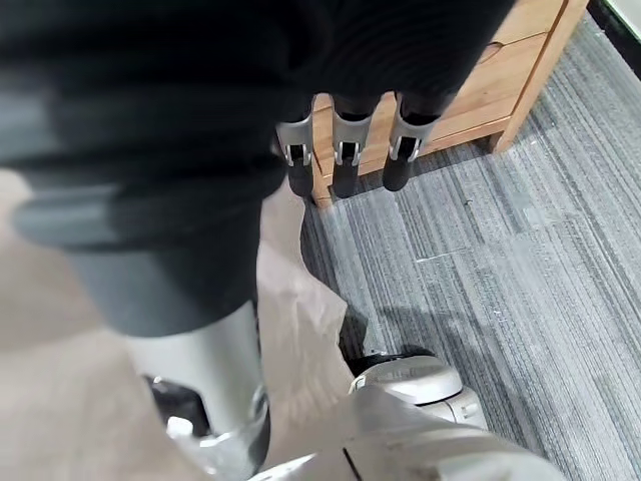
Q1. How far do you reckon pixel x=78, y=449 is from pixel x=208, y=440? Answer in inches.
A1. Approximately 5 in.

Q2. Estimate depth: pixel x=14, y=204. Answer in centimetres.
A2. It's 13 cm away.

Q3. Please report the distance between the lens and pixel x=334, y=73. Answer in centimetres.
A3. The depth is 6 cm.

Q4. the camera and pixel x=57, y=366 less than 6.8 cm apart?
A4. No.

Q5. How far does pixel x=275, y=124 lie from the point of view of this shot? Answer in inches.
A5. It's 2 in away.

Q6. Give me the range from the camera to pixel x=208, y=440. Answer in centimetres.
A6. About 7 cm from the camera.

